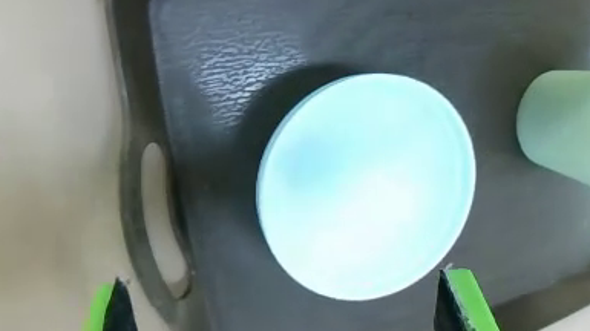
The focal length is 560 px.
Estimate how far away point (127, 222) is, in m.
0.245
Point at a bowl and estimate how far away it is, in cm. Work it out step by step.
Pixel: (367, 186)
Edges: (366, 74), (366, 299)
Span in pixels = 299 − 74 = 225 px
Real span ≈ 11.2 cm
Depth = focal length × real span ÷ span in pixels = 560 × 11.2 ÷ 225 = 27.9 cm
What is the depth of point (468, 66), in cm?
33.8
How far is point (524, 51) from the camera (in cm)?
35.3
